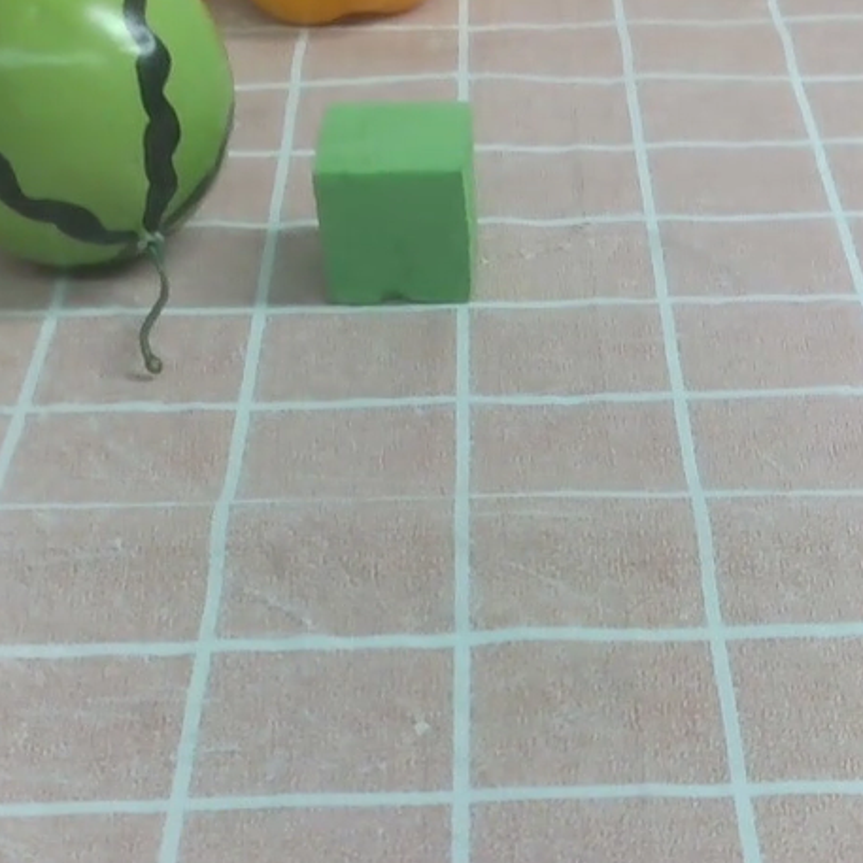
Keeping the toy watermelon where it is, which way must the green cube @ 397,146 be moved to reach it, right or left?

left

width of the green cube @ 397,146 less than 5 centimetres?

Yep

